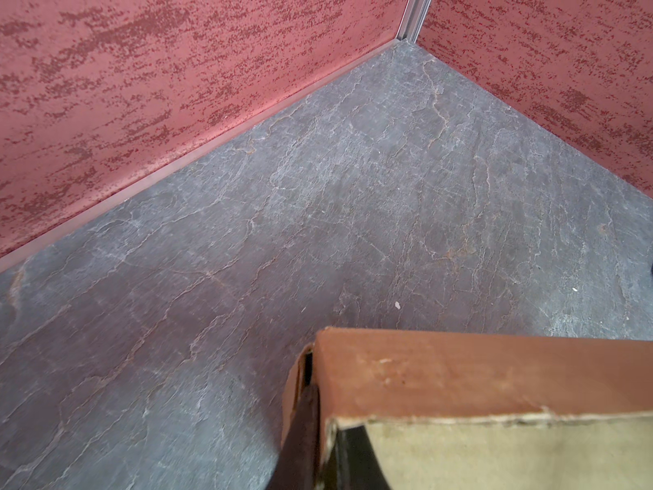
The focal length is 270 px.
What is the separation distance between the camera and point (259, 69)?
358mm

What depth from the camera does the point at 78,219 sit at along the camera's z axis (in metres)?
0.274

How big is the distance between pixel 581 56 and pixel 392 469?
649mm

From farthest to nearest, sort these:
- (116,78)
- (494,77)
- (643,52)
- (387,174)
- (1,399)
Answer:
1. (494,77)
2. (643,52)
3. (387,174)
4. (116,78)
5. (1,399)

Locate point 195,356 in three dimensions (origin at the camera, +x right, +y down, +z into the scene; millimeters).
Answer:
(-112, 89, 237)

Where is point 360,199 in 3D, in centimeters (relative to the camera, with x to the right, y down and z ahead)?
(4.3, -5.4, 34.5)

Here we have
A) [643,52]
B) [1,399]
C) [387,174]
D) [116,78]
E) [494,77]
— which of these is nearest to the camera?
[1,399]

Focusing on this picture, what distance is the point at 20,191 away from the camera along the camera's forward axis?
24.2 centimetres

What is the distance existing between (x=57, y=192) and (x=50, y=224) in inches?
1.24

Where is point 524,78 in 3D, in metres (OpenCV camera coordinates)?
(0.375, -0.295, 0.518)

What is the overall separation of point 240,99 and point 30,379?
0.338 meters

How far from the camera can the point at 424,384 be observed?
0.084 meters

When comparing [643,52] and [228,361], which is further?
[643,52]

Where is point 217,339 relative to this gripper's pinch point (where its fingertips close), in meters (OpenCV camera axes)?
(-0.096, 0.028, 0.151)

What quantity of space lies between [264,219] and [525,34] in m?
0.556

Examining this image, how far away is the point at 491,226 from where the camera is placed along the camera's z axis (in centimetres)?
36.1

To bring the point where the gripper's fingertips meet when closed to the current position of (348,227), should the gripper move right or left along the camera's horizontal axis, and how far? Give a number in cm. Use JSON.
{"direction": "right", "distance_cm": 2.6}

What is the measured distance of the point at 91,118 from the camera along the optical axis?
0.248 meters

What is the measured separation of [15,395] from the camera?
0.676 ft

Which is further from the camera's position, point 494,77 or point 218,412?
point 494,77

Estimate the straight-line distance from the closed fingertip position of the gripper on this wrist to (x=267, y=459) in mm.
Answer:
164

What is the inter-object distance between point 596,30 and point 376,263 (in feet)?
1.671

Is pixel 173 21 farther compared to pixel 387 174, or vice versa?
pixel 387 174

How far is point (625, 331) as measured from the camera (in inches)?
12.59

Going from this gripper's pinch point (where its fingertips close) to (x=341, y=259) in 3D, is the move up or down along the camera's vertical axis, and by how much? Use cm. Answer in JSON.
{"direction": "up", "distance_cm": 3.5}

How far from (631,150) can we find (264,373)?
0.684 metres

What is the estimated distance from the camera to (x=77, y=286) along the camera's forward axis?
24.7 centimetres
